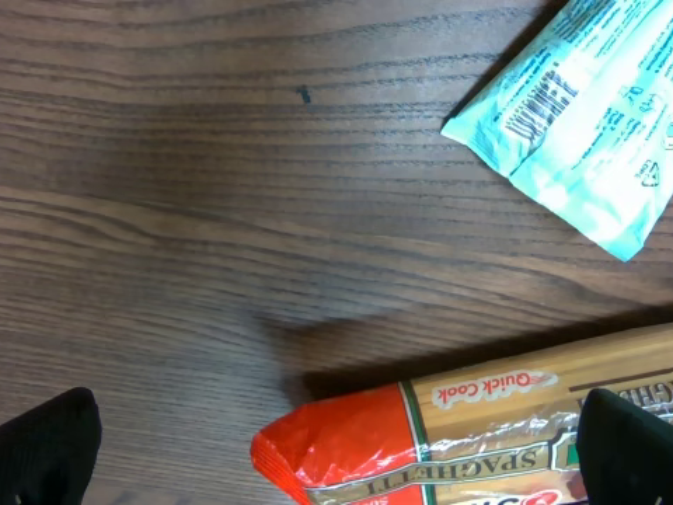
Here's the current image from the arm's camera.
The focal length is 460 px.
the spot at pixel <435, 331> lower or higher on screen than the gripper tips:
Higher.
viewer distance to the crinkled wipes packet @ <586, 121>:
0.158m.
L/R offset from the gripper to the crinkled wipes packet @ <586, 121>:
0.090m right.
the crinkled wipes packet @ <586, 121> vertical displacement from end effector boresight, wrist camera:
0.044m up.
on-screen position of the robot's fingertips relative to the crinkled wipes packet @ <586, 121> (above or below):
Below.
